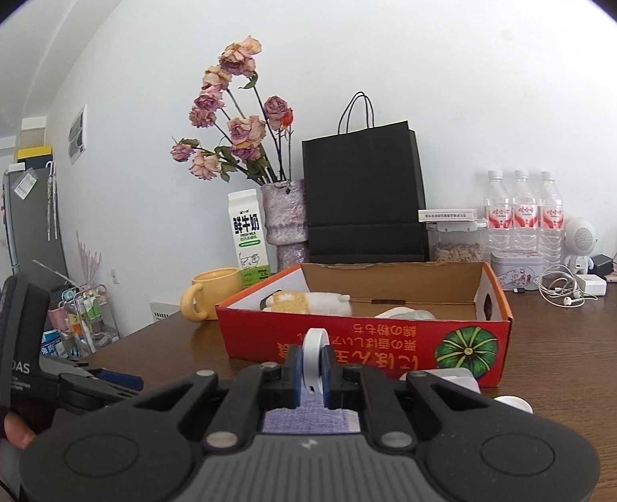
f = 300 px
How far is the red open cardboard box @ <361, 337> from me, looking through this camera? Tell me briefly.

The red open cardboard box @ <361, 337> sits 26.5 centimeters from the camera.

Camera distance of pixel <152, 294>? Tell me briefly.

From where the picture was taken, pixel <152, 294> is about 125.3 centimeters away.

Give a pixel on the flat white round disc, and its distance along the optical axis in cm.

<313, 363>, 11.6 centimeters

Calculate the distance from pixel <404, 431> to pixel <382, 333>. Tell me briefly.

The straight-line distance between pixel <404, 431> and pixel <382, 333> is 20.9 centimeters.

